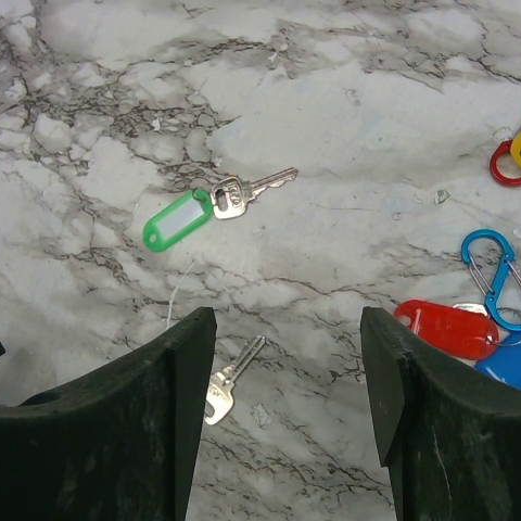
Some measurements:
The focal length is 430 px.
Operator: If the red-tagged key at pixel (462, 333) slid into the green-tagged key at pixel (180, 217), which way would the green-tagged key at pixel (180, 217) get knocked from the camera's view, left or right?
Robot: left
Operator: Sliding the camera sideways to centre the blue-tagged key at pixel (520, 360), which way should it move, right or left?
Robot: right
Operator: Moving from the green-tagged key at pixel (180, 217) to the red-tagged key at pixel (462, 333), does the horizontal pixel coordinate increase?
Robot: yes
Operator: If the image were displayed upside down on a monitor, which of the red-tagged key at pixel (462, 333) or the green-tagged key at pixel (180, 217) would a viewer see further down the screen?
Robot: the green-tagged key
